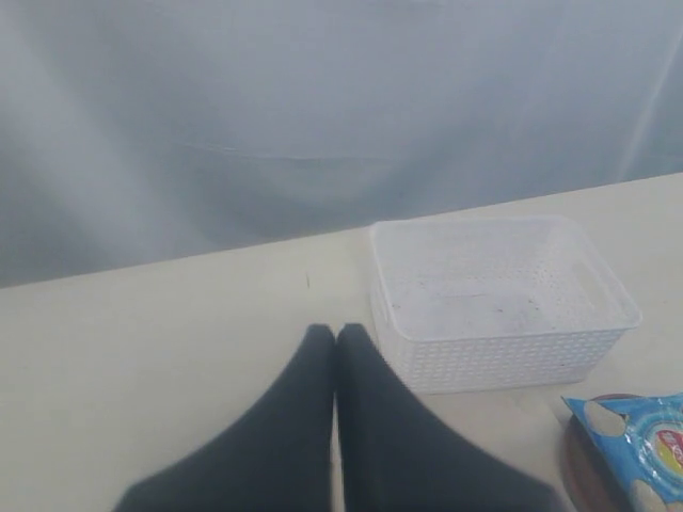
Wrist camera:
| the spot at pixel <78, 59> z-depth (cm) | 58 |
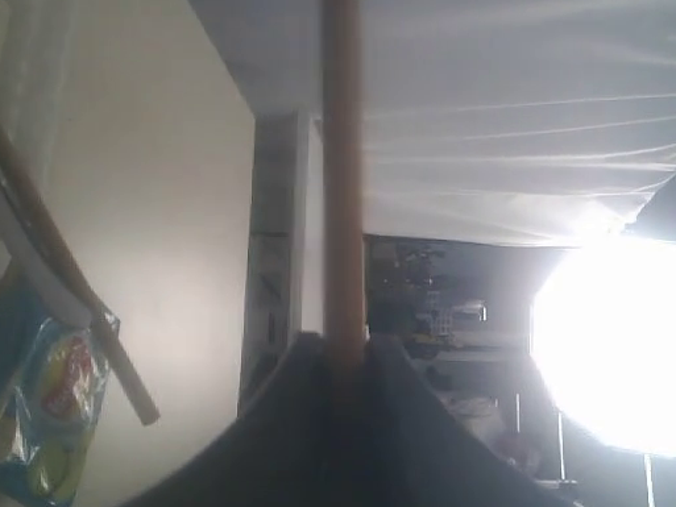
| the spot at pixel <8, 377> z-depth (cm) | 31 |
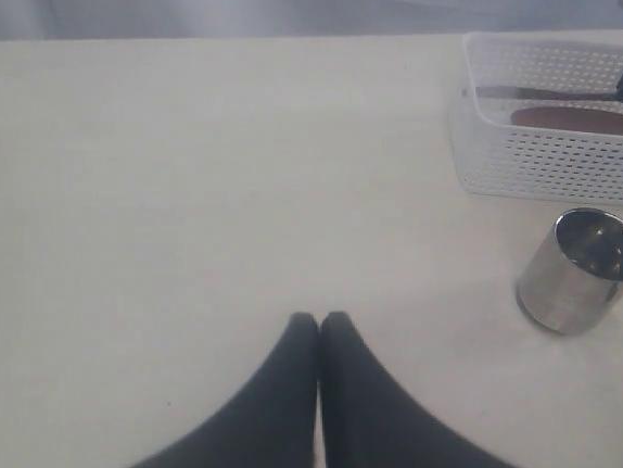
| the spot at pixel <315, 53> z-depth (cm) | 66 |
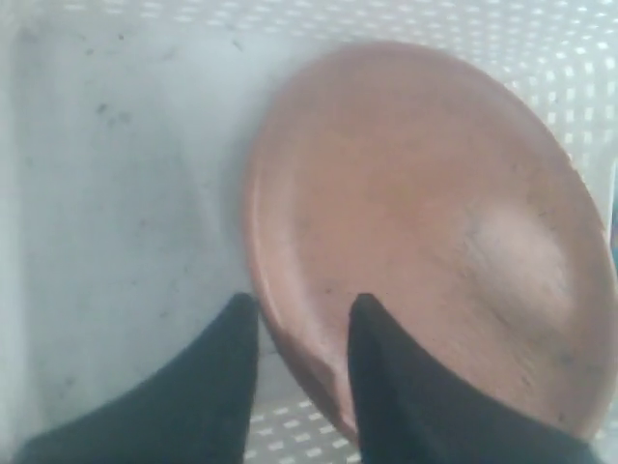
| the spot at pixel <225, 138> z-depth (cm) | 16 |
